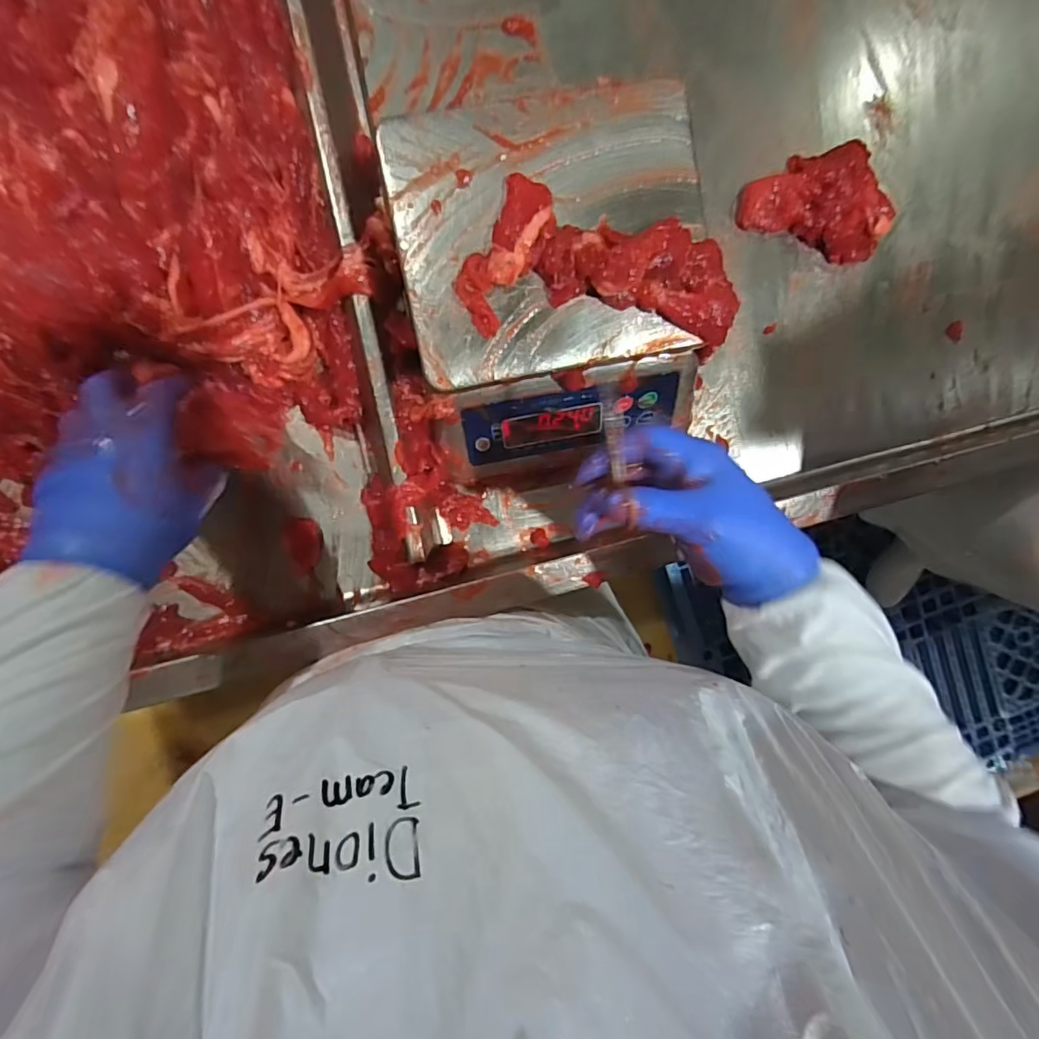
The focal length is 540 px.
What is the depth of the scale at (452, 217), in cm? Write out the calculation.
Edges: (400, 258), (703, 204)
True size: about 25.5 cm
Size in the image = sqrt((703 - 400)^2 + (258 - 204)^2) = 308 px
Distance from the camera = focal length * true size / size in the image = 540 * 25.5 / 308 = 44.7 cm
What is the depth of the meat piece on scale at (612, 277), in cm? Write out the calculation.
Edges: (467, 257), (729, 332)
True size: about 19.4 cm
Size in the image = sqrt((729 - 467)^2 + (332 - 257)^2) = 273 px
Distance from the camera = focal length * true size / size in the image = 540 * 19.4 / 273 = 38.4 cm
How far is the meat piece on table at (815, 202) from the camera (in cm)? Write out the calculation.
Edges: (735, 209), (895, 209)
True size: about 15.1 cm
Size in the image = 895 - 735 = 160 px
Distance from the camera = focal length * true size / size in the image = 540 * 15.1 / 160 = 51.0 cm
